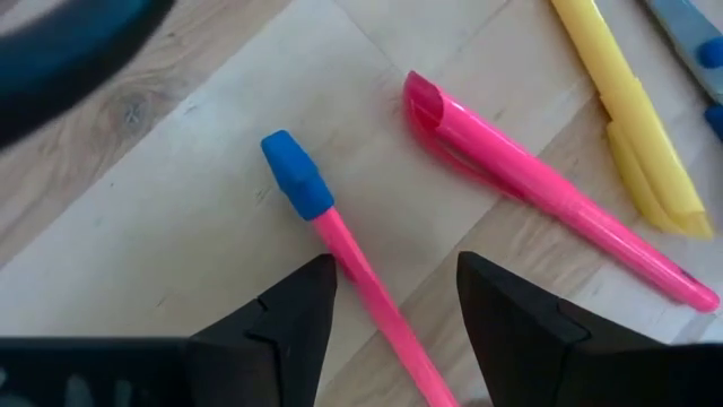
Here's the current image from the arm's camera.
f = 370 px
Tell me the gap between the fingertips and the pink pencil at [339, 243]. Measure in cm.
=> 2.0 centimeters.
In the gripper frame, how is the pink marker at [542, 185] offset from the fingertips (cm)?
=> 4.6 centimeters right / 2.3 centimeters up / 1.4 centimeters forward.
